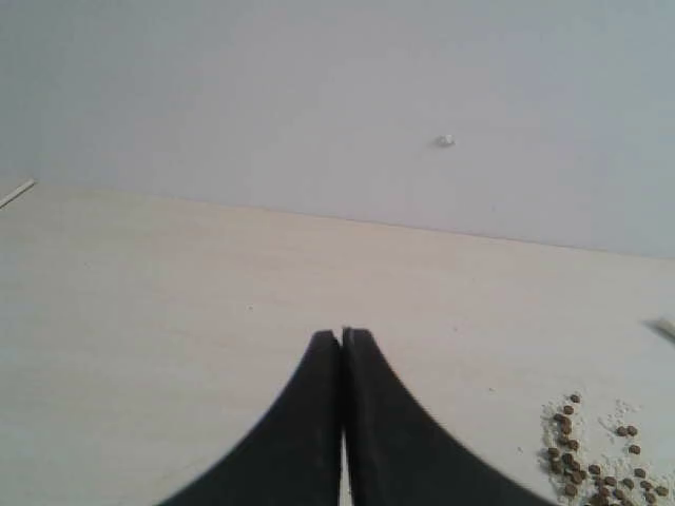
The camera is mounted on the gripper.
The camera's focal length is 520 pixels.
(1) What's the range from the camera to the beans located at (591, 459) in centimeters? Roughly is fine. Format: JSON
Solution: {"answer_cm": 39}
(2) The beans located at (591, 459), left or right of the fingertips, and how much in centimeters? Roughly is fine. Format: JSON Use signs: + is left.
Solution: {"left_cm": -19}
(3) In the image, to point at the beans located at (591, 459), up or down for the end effector? Format: JSON
Solution: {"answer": "down"}
